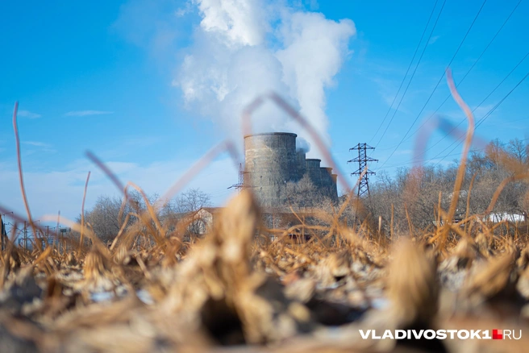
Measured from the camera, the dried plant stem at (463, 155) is 144 cm away.
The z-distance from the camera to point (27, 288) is 141 cm.
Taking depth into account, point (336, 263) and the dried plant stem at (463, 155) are 37 cm apart.
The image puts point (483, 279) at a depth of 139 cm.
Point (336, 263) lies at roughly 143 cm from the camera.
